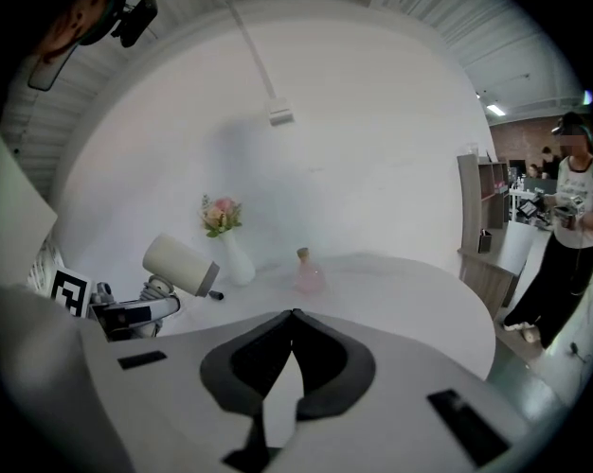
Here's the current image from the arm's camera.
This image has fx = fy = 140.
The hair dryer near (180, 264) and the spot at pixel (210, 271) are 48 millimetres apart.
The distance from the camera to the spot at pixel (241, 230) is 540 millimetres.
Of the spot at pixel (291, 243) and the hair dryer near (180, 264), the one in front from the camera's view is the hair dryer near (180, 264).
